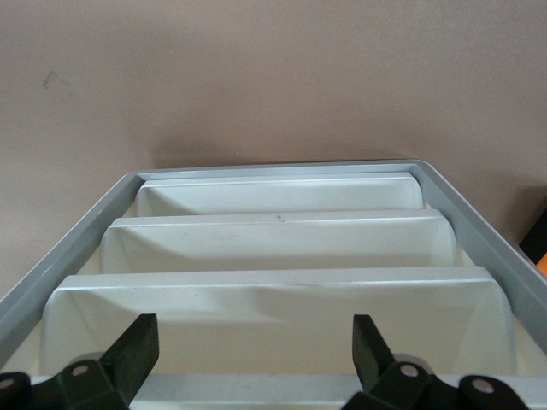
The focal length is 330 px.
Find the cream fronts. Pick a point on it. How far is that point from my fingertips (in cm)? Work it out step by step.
Where the fingertips would meet: pixel (255, 333), depth ≈ 16.4 cm
Cream fronts: pixel (273, 295), depth ≈ 18.7 cm
Forward = object depth - fingertip depth = 18.7 - 16.4 = 2.3 cm
Right of the fingertips ≈ 0.9 cm
Down from the fingertips ≈ -1.3 cm
Total distance = sqrt(forward^2 + right^2 + down^2) = sqrt(2.3^2 + 0.9^2 + (-1.3)^2) = 2.8 cm
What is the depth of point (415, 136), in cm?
29.9
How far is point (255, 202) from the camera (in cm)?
31.7
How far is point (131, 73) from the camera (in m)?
0.286
